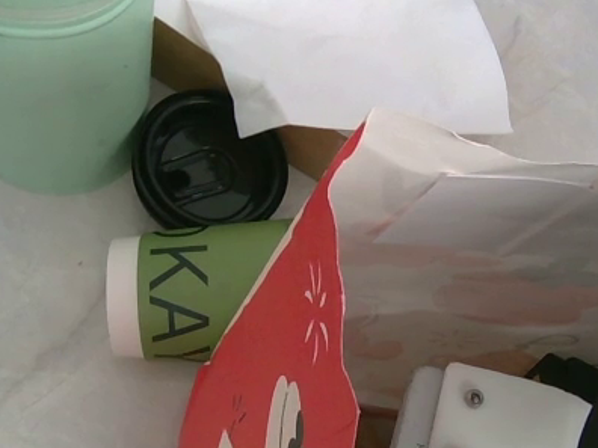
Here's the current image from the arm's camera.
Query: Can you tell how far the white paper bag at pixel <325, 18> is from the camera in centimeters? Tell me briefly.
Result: Estimated at 40.6 cm.
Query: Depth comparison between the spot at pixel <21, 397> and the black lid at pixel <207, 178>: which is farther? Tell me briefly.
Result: My answer is the black lid at pixel <207, 178>.
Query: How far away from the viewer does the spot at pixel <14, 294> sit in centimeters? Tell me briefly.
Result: It's roughly 33.0 cm from the lens.
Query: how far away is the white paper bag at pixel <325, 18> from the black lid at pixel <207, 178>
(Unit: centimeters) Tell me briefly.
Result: approx 13.8 cm
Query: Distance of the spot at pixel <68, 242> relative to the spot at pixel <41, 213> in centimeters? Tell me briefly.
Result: Looks like 2.3 cm.
